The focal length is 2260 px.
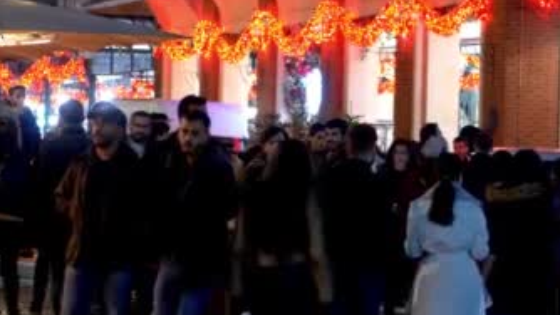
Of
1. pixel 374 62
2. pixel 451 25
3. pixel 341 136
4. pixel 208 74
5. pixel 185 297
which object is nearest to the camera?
pixel 185 297

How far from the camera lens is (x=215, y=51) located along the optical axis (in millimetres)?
45488

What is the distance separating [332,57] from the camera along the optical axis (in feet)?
130

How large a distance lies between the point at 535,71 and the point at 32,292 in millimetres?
12473

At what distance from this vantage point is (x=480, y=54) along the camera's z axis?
33.6m

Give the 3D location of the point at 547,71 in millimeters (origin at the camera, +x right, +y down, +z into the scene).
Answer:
(3772, -1218, 31909)

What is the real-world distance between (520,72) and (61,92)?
25135mm

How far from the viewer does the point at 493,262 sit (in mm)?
16051

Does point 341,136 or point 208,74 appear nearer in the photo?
point 341,136

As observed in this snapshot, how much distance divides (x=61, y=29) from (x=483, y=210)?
11.1 meters

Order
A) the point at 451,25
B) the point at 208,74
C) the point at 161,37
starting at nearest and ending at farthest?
the point at 161,37 → the point at 451,25 → the point at 208,74

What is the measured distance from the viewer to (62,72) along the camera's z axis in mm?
43523

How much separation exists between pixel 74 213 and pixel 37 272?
6217mm

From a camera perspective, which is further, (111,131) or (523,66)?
(523,66)

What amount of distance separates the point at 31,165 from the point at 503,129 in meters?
15.2

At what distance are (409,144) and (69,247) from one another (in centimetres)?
707

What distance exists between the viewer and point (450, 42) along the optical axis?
3545 centimetres

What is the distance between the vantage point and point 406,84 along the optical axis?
1413 inches

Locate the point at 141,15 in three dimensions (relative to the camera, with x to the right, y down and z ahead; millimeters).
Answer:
(-3096, -3171, 50512)

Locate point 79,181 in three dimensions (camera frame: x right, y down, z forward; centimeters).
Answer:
(-121, 15, 1361)

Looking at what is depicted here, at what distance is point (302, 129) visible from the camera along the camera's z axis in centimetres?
2855

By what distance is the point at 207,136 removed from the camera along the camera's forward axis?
1362 centimetres

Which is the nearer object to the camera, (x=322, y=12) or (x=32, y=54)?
(x=32, y=54)
